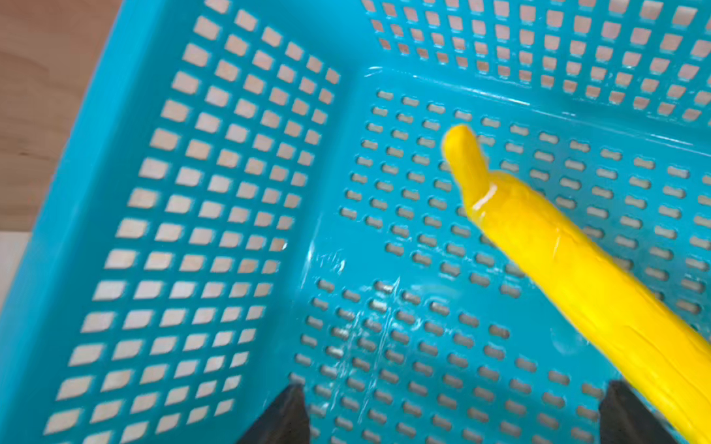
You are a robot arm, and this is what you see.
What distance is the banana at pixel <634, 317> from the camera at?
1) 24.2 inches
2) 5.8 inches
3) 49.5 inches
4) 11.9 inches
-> 2
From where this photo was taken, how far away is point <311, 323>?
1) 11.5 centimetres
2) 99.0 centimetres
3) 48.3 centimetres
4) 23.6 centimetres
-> 4
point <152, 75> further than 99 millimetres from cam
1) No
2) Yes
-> 2
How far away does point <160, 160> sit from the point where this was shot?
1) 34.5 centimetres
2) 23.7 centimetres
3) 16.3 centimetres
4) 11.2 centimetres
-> 3
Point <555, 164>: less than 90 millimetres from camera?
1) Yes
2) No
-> 2
